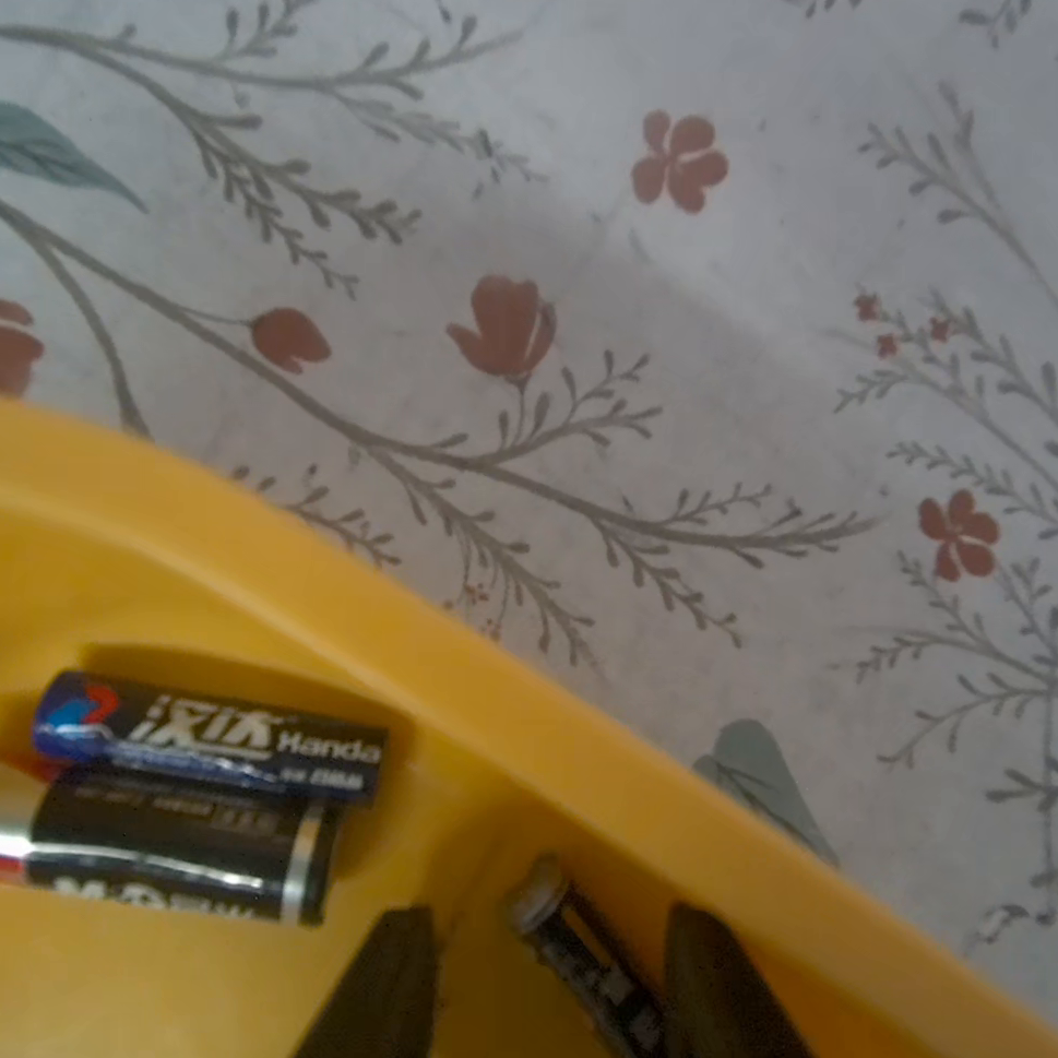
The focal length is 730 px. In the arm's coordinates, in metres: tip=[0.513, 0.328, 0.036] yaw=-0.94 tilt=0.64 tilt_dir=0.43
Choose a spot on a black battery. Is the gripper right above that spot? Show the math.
Black battery: pixel (593, 982)
Where the gripper would land: (548, 946)
Error right in the picture ≈ 0.006 m
Error up in the picture ≈ -0.005 m
Picture right, in the arm's axes = (cos(yaw), sin(yaw)) = (cos(-0.94), sin(-0.94)) = (0.590, -0.808)
Picture up, in the arm's axes = (-sin(yaw), cos(yaw)) = (0.808, 0.590)
Move = error right × picture right + error up × picture up = 0.006 × (0.590, -0.808) + (-0.005) × (0.808, 0.590) = (-0.001, -0.008) m
Goal = tip + move = (0.513, 0.328) + (-0.001, -0.008) = (0.512, 0.320) m
Length of the move = √((-0.001)² + (-0.008)²) = 0.008 m
Lined up (within 0.02 m)? 0.008 < 0.02, so yes
